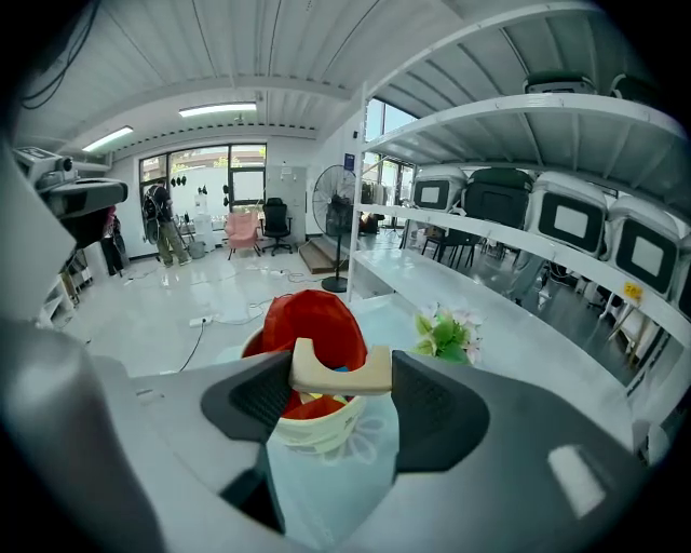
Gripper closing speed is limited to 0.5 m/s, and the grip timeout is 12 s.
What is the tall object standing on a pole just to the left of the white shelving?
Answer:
A pedestal fan
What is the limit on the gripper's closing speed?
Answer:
0.5 m/s
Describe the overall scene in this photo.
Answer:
A gripper is at work in a bright indoor space with white walls, a glossy floor and large windows. White shelving holding rows of bins or cases stands on the right, and chairs and a person can be seen toward the back. A table with a decorative cloth is in the foreground.
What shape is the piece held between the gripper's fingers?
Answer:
It is a block with a curved notch cut into its top edge, like an upside-down arch.
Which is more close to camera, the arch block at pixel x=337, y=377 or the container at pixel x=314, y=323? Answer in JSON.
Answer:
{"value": "arch block"}
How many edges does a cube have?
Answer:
12 edges
